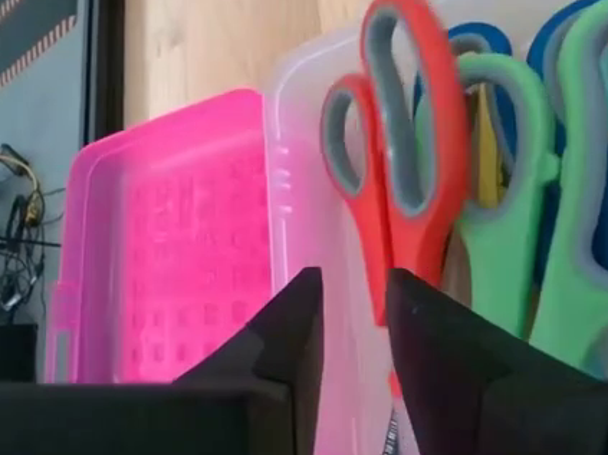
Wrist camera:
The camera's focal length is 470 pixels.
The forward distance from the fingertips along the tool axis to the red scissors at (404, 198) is 3.2 cm.
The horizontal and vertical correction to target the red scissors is 1.6 cm to the right and 1.2 cm up.
